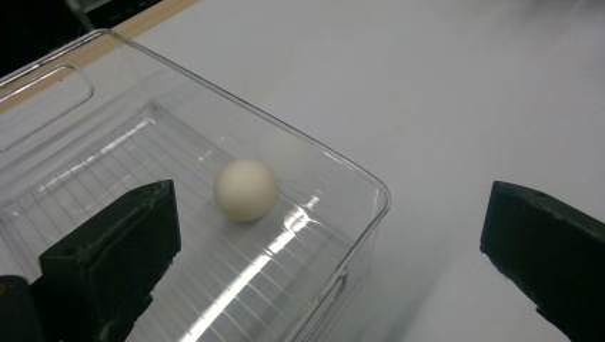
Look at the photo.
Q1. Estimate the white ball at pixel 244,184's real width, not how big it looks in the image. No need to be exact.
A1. 39 millimeters

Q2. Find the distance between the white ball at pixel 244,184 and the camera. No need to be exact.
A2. 193 millimeters

